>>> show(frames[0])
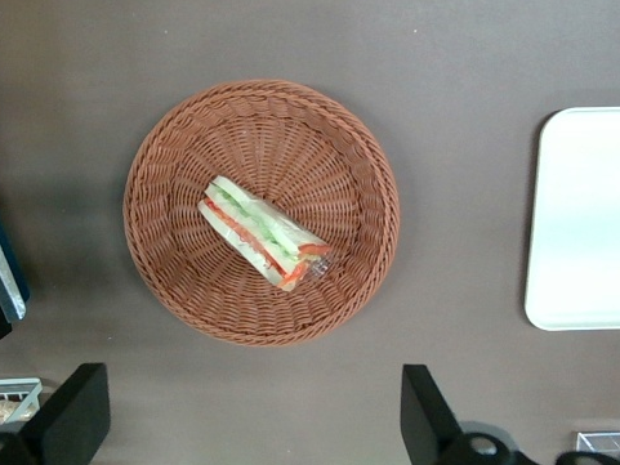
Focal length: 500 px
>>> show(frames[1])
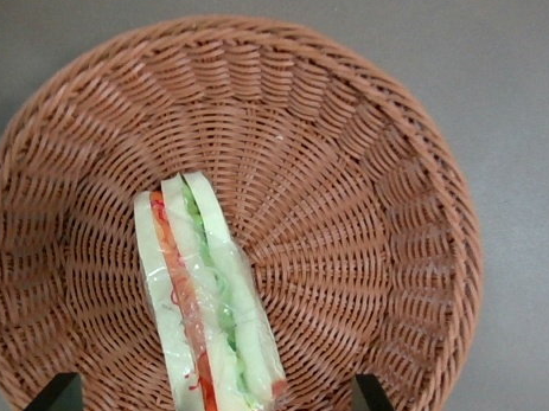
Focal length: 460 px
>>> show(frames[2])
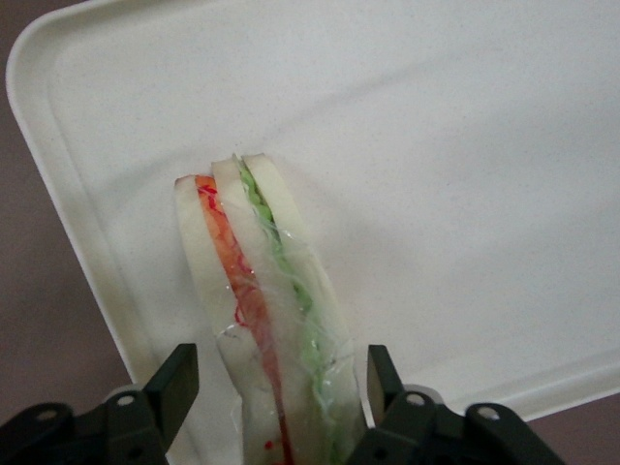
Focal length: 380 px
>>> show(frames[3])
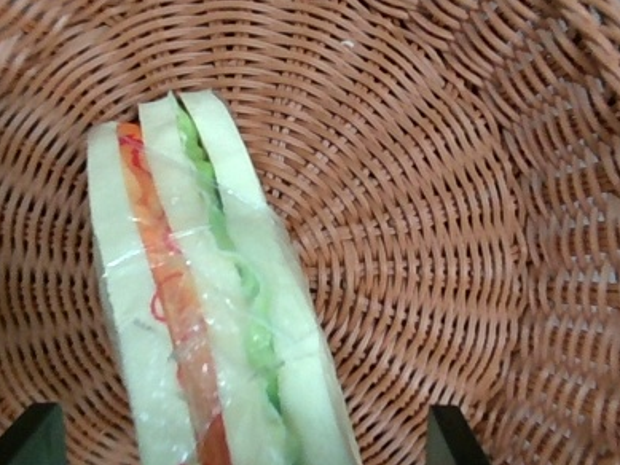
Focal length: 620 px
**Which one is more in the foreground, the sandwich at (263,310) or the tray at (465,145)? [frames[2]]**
The sandwich

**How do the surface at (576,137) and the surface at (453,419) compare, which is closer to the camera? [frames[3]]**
The surface at (453,419)

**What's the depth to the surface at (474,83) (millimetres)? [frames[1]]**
305mm

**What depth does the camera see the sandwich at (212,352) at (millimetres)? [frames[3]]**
148mm

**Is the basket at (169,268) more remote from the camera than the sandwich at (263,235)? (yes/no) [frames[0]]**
Yes

